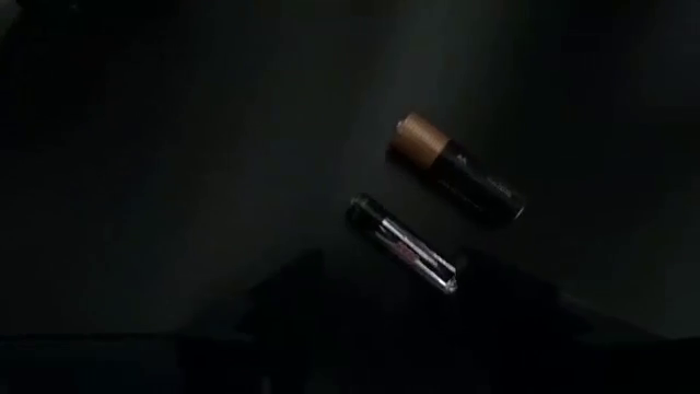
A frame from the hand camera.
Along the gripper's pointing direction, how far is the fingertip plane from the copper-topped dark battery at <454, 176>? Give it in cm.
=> ~2.0 cm
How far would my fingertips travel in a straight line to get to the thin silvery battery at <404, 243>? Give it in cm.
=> ~1.2 cm
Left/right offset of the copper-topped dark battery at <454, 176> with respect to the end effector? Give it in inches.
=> right by 0.9 in
